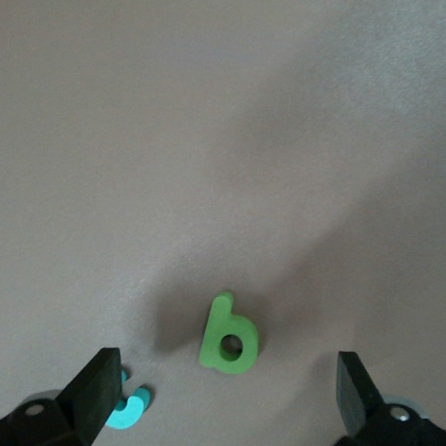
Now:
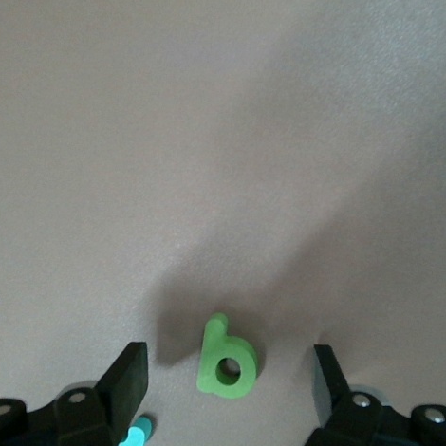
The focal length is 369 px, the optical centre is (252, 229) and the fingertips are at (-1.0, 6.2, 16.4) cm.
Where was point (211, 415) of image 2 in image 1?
[209, 389]
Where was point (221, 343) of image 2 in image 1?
[226, 320]
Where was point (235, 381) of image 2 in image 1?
[237, 358]
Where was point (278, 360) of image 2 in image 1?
[281, 340]
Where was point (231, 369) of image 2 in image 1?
[234, 346]
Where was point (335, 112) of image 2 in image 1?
[353, 108]
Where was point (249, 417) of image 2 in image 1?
[247, 393]
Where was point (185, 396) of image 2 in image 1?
[185, 369]
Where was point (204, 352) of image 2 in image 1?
[209, 328]
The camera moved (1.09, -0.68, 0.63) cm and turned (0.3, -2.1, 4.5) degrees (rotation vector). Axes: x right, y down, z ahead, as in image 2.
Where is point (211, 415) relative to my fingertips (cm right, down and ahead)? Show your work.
Match in image 1: (209, 389)
Lens distortion: small
With the camera's turn undone = (209, 389) rotated by (-0.3, 2.1, -4.5) degrees = (235, 393)
Disparity in x = 235 - 211 = 24 px
Pixels from centre = 235 - 252 = -17 px
Depth = (focal length · move right - pixels from centre · move ahead) / disparity = (369 · 1.09 - (-17) · 0.63) / 24 = (402.21 - (-10.71)) / 24 = 412.92 / 24 = 17.2 cm
Right of the camera = (x - centre x) · depth / focal length = (211 - 252) · 17.2 / 369 = -1.9 cm
Down from the camera = (y - centre y) · depth / focal length = (415 - 229) · 17.2 / 369 = 8.7 cm
Offset = (right, down, depth) - fingertips = (-1.9, 8.7, 17.2) - (-1.0, 6.2, 16.4) = (-0.9, 2.5, 0.8) cm
Between the fingers? no
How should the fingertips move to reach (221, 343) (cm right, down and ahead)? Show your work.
Match in image 1: (226, 320)
Lens distortion: small
With the camera's turn undone = (226, 320) rotated by (-0.3, 2.1, -4.5) degrees = (247, 323)
Disparity in x = 247 - 221 = 26 px
Pixels from centre = 247 - 252 = -5 px
Depth = (focal length · move right - pixels from centre · move ahead) / disparity = (369 · 1.09 - (-5) · 0.63) / 26 = (402.21 - (-3.15)) / 26 = 405.36 / 26 = 15.6 cm
Right of the camera = (x - centre x) · depth / focal length = (221 - 252) · 15.6 / 369 = -1.3 cm
Down from the camera = (y - centre y) · depth / focal length = (343 - 229) · 15.6 / 369 = 4.8 cm
Offset = (right, down, depth) - fingertips = (-1.3, 4.8, 15.6) - (-1.0, 6.2, 16.4) = (-0.3, -1.4, -0.8) cm
Between the fingers? maybe
